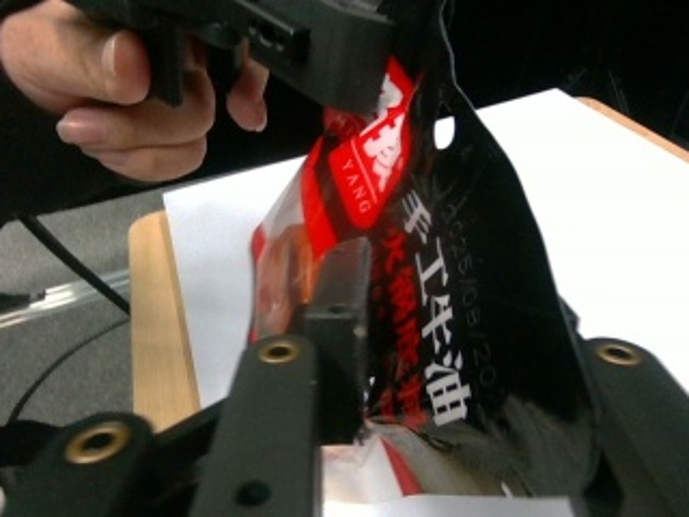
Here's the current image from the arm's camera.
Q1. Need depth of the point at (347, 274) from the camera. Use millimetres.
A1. 86

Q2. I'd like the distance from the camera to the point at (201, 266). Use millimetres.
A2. 419

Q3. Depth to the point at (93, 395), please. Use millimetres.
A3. 1107

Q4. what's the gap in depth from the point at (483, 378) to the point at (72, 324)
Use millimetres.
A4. 1198

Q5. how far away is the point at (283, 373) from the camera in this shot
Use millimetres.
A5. 67

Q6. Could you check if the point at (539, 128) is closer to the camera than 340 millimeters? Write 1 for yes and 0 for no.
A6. 0

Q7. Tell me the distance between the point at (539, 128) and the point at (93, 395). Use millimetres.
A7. 1091

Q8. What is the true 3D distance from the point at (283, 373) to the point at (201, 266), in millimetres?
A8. 370

